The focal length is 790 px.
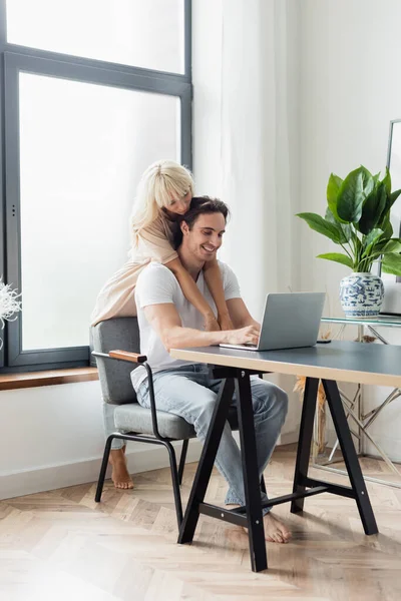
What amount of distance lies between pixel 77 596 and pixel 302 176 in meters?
2.74

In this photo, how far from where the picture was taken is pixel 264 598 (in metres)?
2.27

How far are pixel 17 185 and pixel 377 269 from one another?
5.90ft

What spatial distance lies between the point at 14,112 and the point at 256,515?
2143 mm

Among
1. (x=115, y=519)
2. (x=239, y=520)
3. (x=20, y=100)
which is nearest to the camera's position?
(x=239, y=520)

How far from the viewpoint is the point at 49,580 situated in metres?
2.41

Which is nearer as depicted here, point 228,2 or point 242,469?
point 242,469

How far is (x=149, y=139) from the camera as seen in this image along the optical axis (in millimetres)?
4148

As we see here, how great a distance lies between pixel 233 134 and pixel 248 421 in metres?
1.95

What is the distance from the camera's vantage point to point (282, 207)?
13.7 feet

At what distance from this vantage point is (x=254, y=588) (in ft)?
7.70

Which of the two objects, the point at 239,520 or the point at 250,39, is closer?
the point at 239,520

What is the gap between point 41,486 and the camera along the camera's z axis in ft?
11.2

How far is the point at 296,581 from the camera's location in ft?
7.86

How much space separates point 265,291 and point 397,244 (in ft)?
2.49

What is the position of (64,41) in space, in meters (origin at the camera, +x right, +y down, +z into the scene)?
(-0.65, -1.25, 3.82)

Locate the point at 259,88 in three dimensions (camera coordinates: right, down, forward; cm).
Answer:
(30, -108, 405)

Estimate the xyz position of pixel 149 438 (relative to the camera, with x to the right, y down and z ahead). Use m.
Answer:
(-0.19, 0.53, 3.02)

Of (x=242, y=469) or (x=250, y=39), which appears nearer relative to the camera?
(x=242, y=469)

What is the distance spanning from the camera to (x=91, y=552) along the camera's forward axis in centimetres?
265

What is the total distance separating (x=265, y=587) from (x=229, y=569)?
175 millimetres

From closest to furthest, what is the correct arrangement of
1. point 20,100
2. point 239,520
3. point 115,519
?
point 239,520 < point 115,519 < point 20,100

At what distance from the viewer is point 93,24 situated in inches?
155
